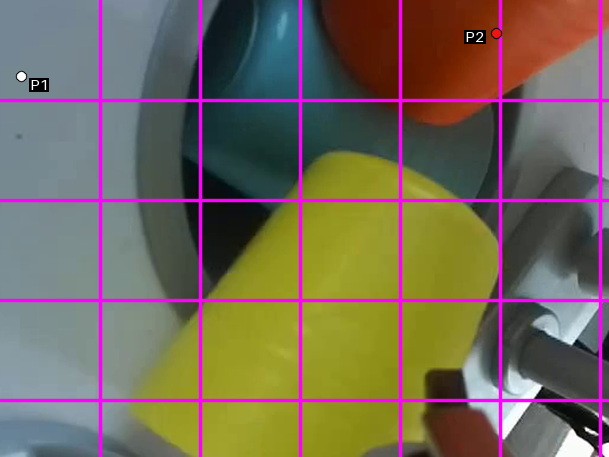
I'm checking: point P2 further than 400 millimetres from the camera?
No.
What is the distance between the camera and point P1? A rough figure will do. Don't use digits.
One hundred ninety-one millimetres.
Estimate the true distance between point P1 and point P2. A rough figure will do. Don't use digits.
One hundred eight millimetres.
